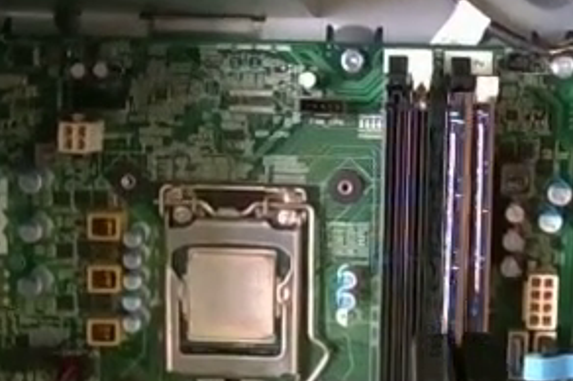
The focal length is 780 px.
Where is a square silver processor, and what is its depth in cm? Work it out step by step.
Pixel: (232, 281)
Endpoints: (231, 248), (231, 344)
Span in the image = 344 - 248 = 96 px
True span: about 3.4 cm
Depth = focal length * true span / span in the image = 780 * 3.4 / 96 = 27.6 cm
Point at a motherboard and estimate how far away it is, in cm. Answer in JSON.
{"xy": [167, 242], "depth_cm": 26.5}
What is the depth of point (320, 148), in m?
0.268
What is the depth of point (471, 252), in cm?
25.4
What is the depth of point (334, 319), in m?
0.271
